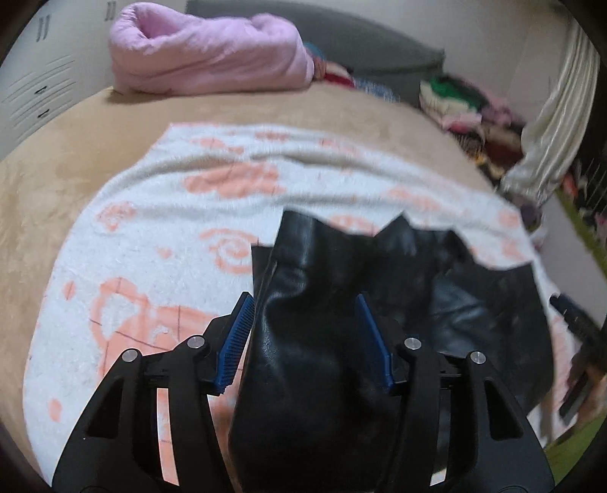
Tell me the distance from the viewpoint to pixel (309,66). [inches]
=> 34.6
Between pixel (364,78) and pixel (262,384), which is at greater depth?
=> pixel (364,78)
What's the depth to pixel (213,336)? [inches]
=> 3.1
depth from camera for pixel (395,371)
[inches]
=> 2.4
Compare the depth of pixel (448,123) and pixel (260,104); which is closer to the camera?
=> pixel (260,104)
